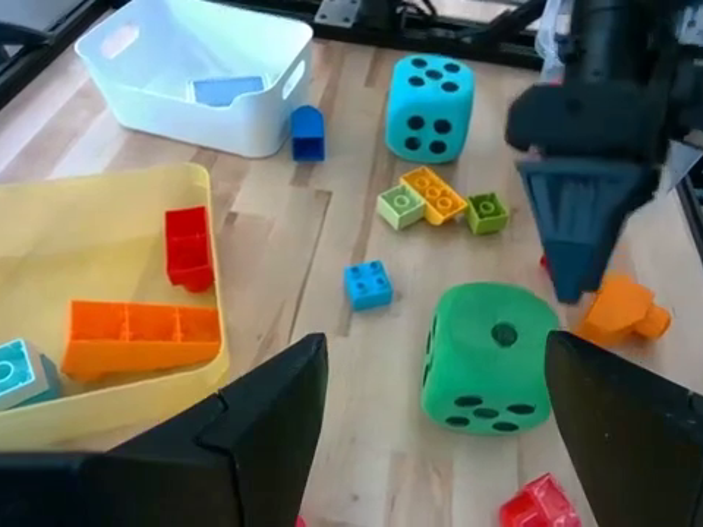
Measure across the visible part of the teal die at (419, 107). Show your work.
True size ≈ 8.0 cm
Endpoints: (388, 104), (470, 114)
Size in pixels = √((470 − 388)² + (114 − 104)²) = 83 px
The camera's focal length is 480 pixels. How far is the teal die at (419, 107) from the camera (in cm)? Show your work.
Depth = focal length × true size / size in pixels = 480 × 8.0 / 83 = 46.3 cm
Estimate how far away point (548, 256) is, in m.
0.247
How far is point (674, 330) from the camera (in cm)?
40.6
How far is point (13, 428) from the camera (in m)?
0.273
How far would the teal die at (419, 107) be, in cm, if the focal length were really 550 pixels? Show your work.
Depth = focal length × true size / size in pixels = 550 × 8.0 / 83 = 53.0 cm
